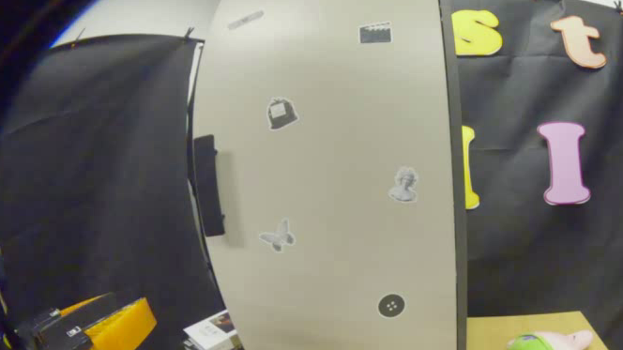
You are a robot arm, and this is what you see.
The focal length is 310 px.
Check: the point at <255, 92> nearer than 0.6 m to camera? yes
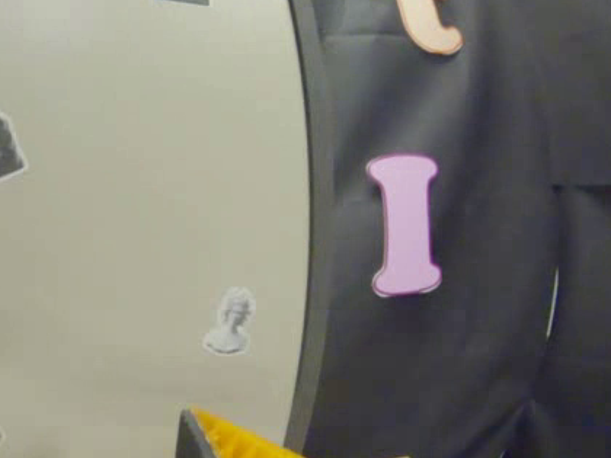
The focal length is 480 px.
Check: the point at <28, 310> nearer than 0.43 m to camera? yes
